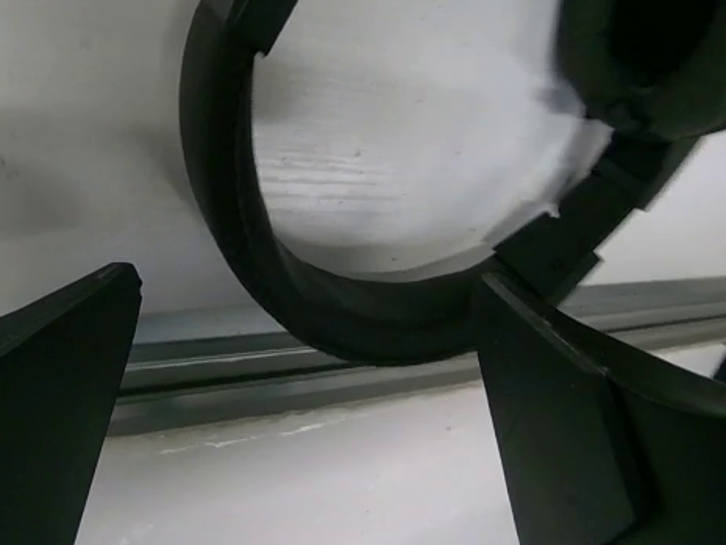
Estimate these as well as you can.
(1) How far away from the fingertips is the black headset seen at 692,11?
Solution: 0.132 m
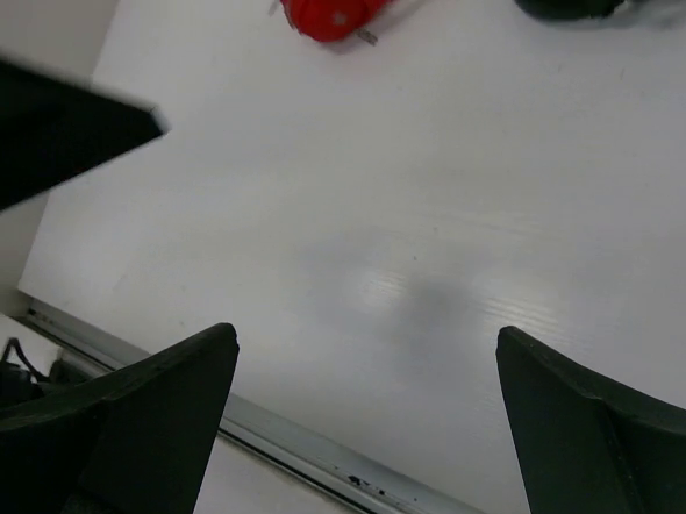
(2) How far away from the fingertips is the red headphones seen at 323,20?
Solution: 0.399 m
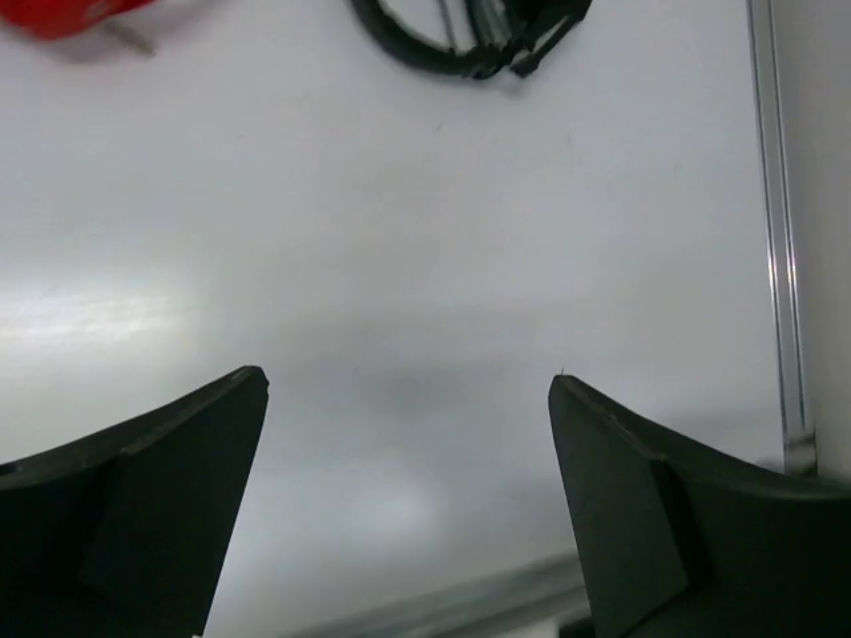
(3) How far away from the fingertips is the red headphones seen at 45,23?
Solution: 0.297 m
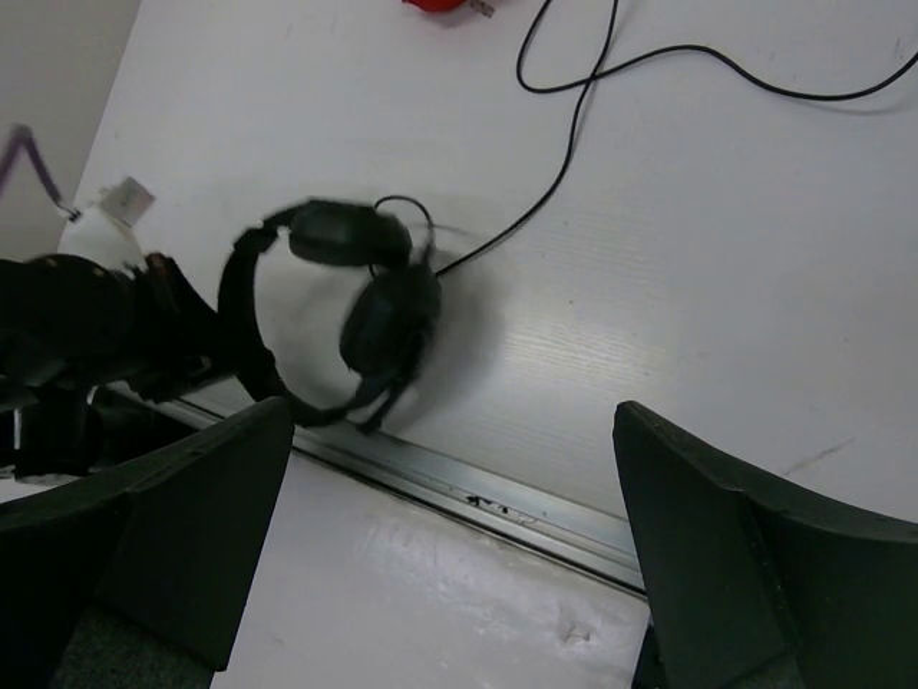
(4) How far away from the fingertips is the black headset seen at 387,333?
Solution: 0.248 m
